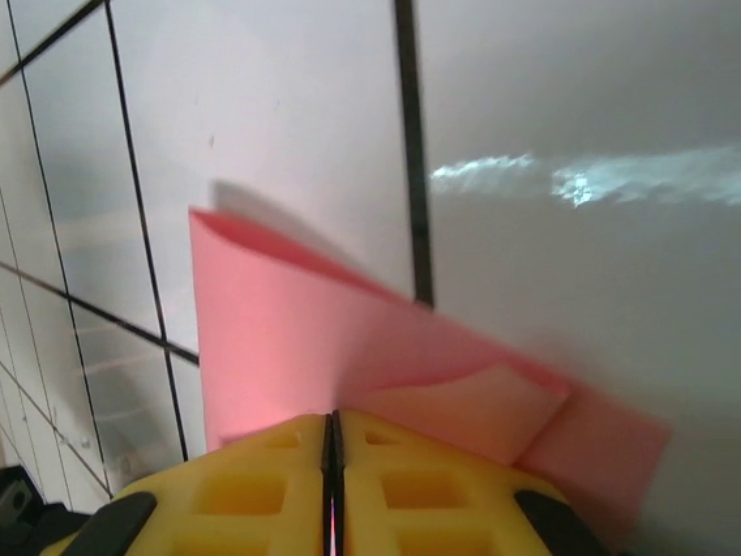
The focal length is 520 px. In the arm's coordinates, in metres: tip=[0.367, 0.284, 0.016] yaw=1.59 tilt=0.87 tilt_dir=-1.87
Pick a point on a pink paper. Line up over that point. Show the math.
Pink paper: at (298, 334)
Going straight down, the gripper lands at: (352, 428)
Error right in the picture ≈ -0.012 m
Error up in the picture ≈ 0.016 m
Picture right, in the arm's axes = (cos(yaw), sin(yaw)) = (cos(1.59), sin(1.59)) = (-0.019, 1.000)
Picture up, in the arm's axes = (-sin(yaw), cos(yaw)) = (-1.000, -0.019)
Move = error right × picture right + error up × picture up = -0.012 × (-0.019, 1.000) + 0.016 × (-1.000, -0.019) = (-0.016, -0.012) m
New position = tip + move = (0.367, 0.284) + (-0.016, -0.012) = (0.351, 0.272) m
Distance to move = √((-0.016)² + (-0.012)²) = 0.02000 m
Lined up to begin with (within 0.02 m)? 0.02000 ≥ 0.02, so no
